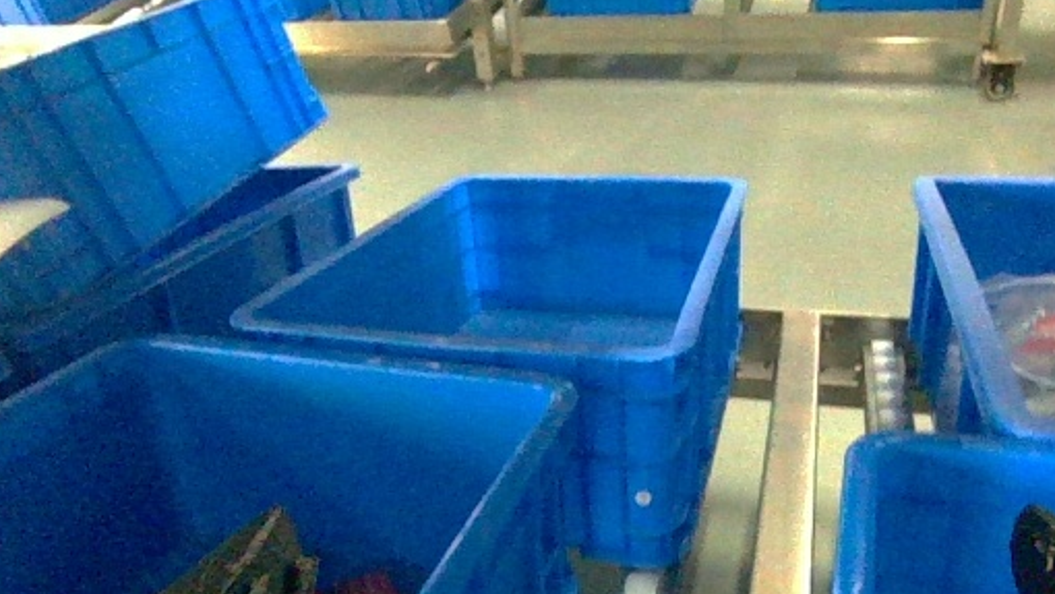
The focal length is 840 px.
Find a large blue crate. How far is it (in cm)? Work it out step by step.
Location: (135, 123)
Edge pixels: (63, 49), (148, 246)
Apparent span = √((148 − 63)² + (246 − 49)²) = 215 px
Real span ≈ 16.4 cm
Distance from the camera = focal length × real span ÷ apparent span = 840 × 16.4 ÷ 215 = 64.1 cm
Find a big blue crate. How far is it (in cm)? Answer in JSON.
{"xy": [627, 309], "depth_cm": 94.5}
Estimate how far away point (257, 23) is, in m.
0.85
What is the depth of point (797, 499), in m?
0.63
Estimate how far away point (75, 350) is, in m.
0.63
